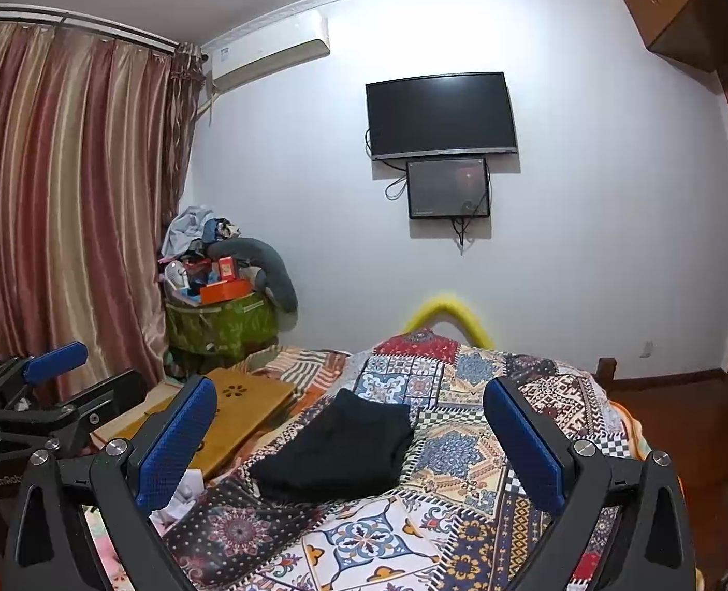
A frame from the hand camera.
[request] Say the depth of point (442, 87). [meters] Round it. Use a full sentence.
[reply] Looking through the camera, point (442, 87) is about 1.3 meters away.
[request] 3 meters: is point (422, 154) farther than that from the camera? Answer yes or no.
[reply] no
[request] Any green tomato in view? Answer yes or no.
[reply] no
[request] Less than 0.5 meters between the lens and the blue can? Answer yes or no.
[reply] I don't see a blue can.
